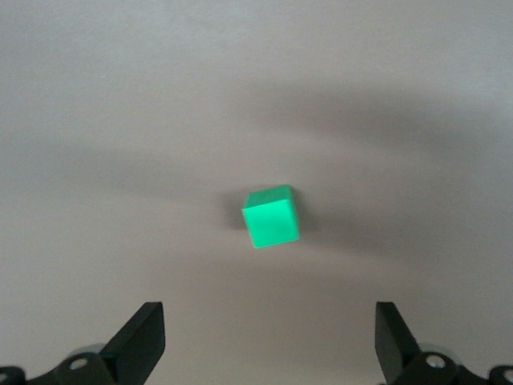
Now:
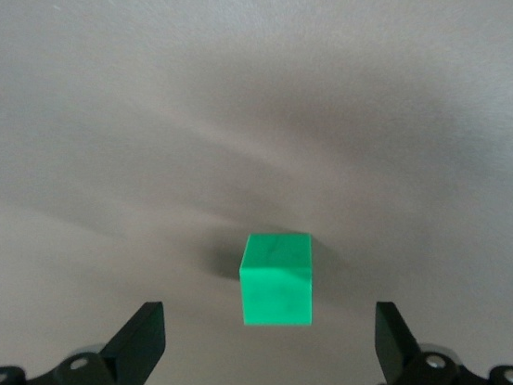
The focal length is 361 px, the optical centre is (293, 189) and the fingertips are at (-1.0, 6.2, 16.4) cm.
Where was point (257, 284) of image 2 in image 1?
[257, 217]
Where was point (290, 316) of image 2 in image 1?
[284, 236]
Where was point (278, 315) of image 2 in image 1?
[275, 237]
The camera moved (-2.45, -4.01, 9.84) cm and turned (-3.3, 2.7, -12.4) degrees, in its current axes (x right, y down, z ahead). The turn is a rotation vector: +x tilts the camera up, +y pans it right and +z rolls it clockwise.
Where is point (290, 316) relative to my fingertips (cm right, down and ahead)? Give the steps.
Match in image 1: (284, 236)
Lens distortion: small
Without the rotation = (284, 236) rotated by (3.3, -2.7, 12.4) degrees = (260, 210)
Parallax in y = 210 − 316 = -106 px
Pixels from centre = 210 − 189 = 21 px
Depth = (focal length × move down − pixels from centre × move ahead) / parallax = (361 × (-4.01) − 21 × 9.84) / (-106) = (-1447.61 − 206.64) / (-106) = -1654.25 / (-106) = 15.6 cm
Right of the camera = (x − centre x) × depth / focal length = (290 − 293) × 15.6 / 361 = -0.1 cm
Down from the camera = (y − centre y) × depth / focal length = (316 − 189) × 15.6 / 361 = 5.5 cm
Offset = (right, down, depth) − fingertips = (-0.1, 5.5, 15.6) − (-1.0, 6.2, 16.4) = (0.9, -0.7, -0.8) cm
Between the fingers? yes
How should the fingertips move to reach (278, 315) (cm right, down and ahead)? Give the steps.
Match in image 1: (275, 237)
Lens distortion: small
Without the rotation = (275, 237) rotated by (3.3, -2.7, 12.4) degrees = (251, 209)
Parallax in y = 209 − 315 = -106 px
Pixels from centre = 209 − 189 = 20 px
Depth = (focal length × move down − pixels from centre × move ahead) / parallax = (361 × (-4.01) − 20 × 9.84) / (-106) = (-1447.61 − 196.8) / (-106) = -1644.41 / (-106) = 15.5 cm
Right of the camera = (x − centre x) × depth / focal length = (278 − 293) × 15.5 / 361 = -0.6 cm
Down from the camera = (y − centre y) × depth / focal length = (315 − 189) × 15.5 / 361 = 5.4 cm
Offset = (right, down, depth) − fingertips = (-0.6, 5.4, 15.5) − (-1.0, 6.2, 16.4) = (0.4, -0.8, -0.9) cm
Between the fingers? yes
